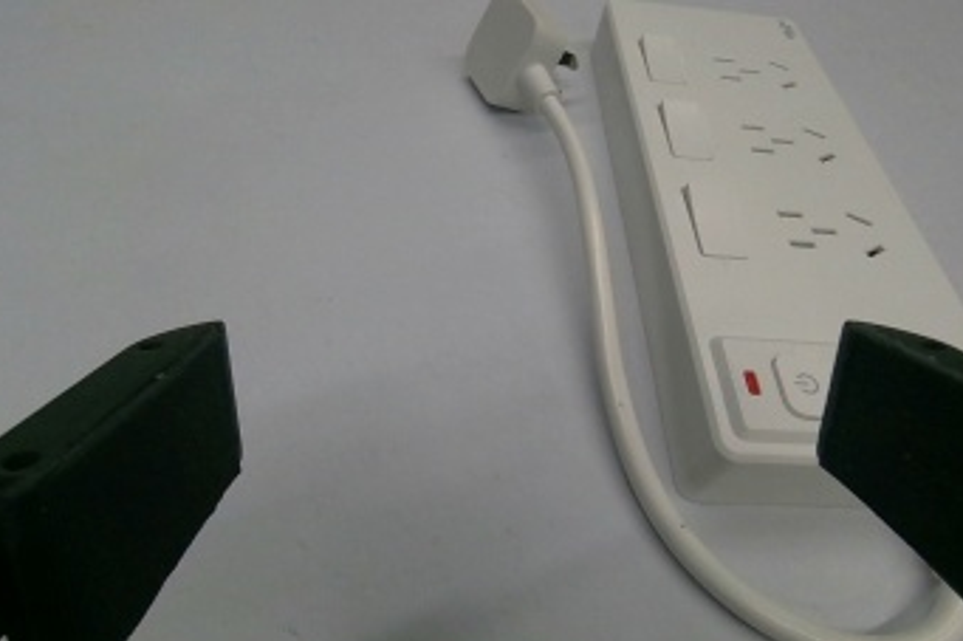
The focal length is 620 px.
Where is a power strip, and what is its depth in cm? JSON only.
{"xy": [772, 238], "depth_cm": 18.4}
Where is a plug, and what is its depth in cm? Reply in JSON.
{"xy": [515, 43], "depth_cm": 22.7}
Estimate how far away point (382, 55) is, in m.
0.260
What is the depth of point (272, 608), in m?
0.132
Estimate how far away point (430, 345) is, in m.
0.177
